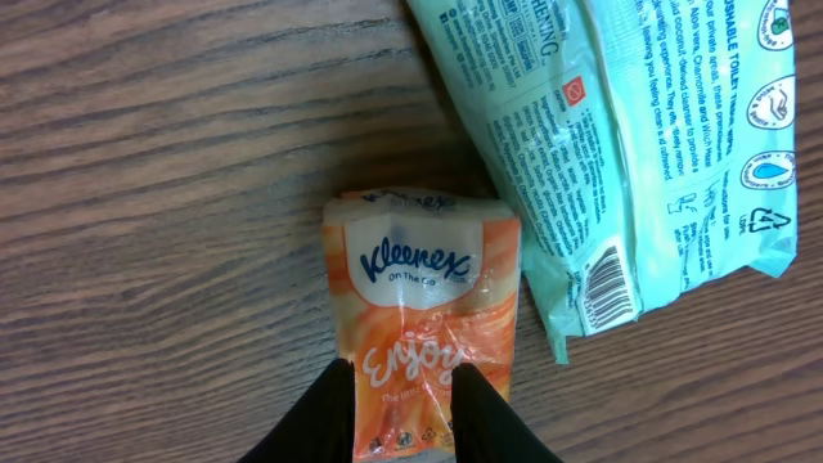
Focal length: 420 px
Operator: Figure out whether the white barcode label seen at (x=610, y=308) or the packet seen at (x=624, y=95) is nearer the camera. Use a full sentence.
Robot: Of the packet seen at (x=624, y=95) and the white barcode label seen at (x=610, y=308), the one in front from the camera's view is the packet.
Operator: I'm curious how wide the white barcode label seen at (x=610, y=308) is. Use a full sentence.
Robot: In reality, the white barcode label seen at (x=610, y=308) is 0.013 meters wide.
Operator: Checking: how far is the white barcode label seen at (x=610, y=308) from the packet seen at (x=624, y=95)? Use a full sentence.
Robot: In the real scene, the white barcode label seen at (x=610, y=308) and the packet seen at (x=624, y=95) are separated by 0.060 meters, point to point.
